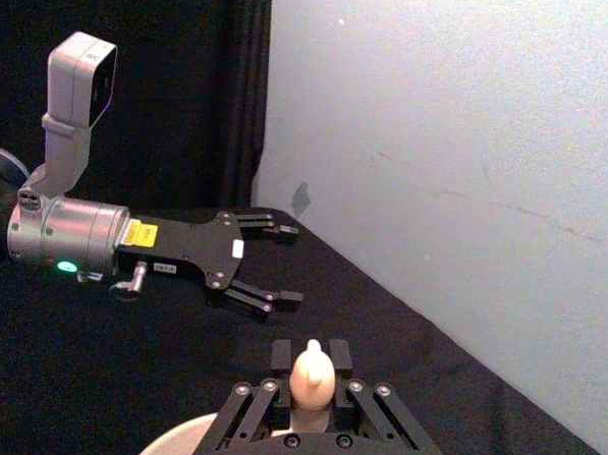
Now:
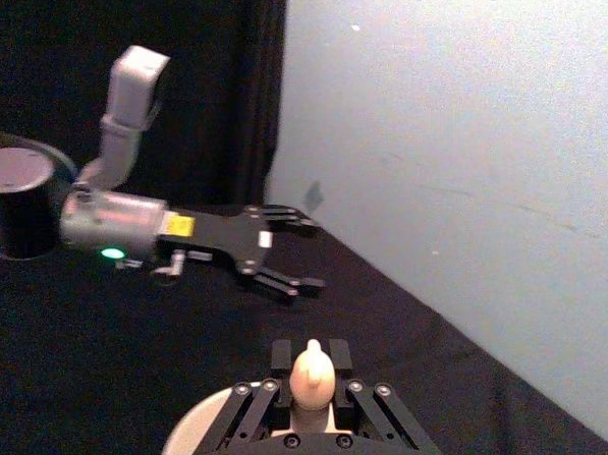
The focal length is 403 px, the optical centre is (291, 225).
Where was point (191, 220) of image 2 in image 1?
[155, 228]
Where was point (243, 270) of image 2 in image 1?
[213, 283]
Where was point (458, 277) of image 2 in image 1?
[452, 283]
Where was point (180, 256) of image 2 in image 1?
[142, 268]
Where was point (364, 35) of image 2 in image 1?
[351, 29]
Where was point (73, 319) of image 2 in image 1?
[35, 336]
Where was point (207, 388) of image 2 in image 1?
[178, 414]
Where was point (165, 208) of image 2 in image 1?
[125, 215]
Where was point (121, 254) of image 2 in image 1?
[75, 268]
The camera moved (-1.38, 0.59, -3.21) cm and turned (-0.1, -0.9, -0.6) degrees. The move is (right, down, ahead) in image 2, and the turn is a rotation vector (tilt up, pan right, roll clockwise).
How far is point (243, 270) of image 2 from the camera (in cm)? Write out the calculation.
Same point in image 1: (213, 283)
Lens distortion: small
Without the rotation = (213, 283) rotated by (0.1, 0.9, 0.6) degrees = (219, 281)
Disparity in x = 219 - 243 = -24 px
Pixels from centre = 219 - 291 = -72 px
Depth = (focal length * move right - pixels from centre * move ahead) / disparity = (403 * (-1.38) - (-72) * (-3.21)) / (-24) = (-556.14 - 231.12) / (-24) = -787.26 / (-24) = 32.8 cm
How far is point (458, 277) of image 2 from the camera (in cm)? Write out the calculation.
Same point in image 1: (452, 283)
Lens distortion: small
Without the rotation = (452, 283) rotated by (0.1, 0.9, 0.6) degrees = (459, 284)
Disparity in y = 284 - 277 = 7 px, too small to triangulate
Estimated depth: about 52.4 cm
